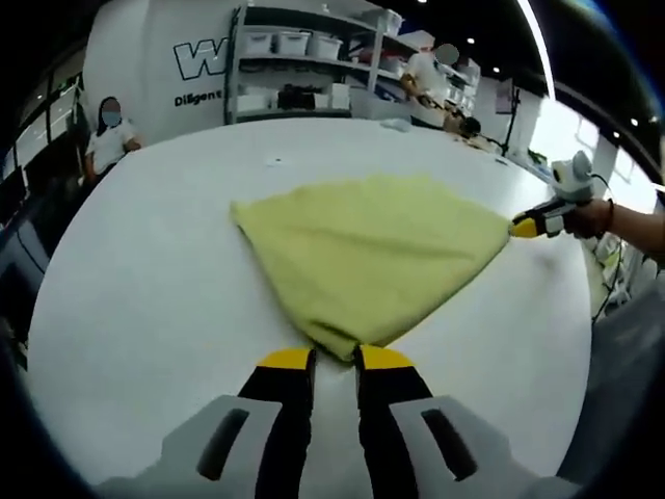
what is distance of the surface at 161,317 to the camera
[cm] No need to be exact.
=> 12 cm
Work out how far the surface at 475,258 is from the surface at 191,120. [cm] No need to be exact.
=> 258 cm
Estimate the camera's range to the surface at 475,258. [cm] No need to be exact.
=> 21 cm
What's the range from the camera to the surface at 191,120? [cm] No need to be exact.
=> 163 cm
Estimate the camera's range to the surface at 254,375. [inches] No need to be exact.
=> 3 in
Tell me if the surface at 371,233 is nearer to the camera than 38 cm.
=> yes
